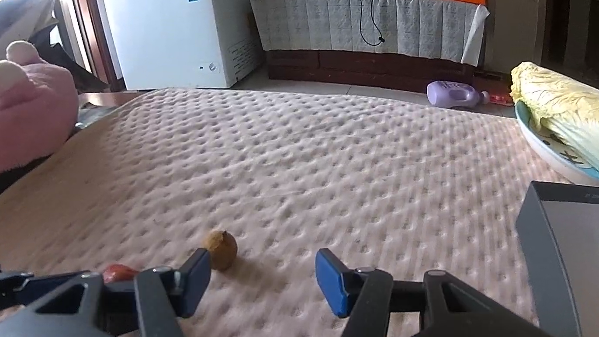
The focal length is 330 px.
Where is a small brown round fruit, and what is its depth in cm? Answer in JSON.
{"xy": [220, 243], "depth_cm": 20.5}
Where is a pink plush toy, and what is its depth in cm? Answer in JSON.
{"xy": [19, 111], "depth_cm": 31.9}
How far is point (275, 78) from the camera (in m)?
1.851
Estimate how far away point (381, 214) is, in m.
0.235
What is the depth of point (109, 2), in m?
1.671
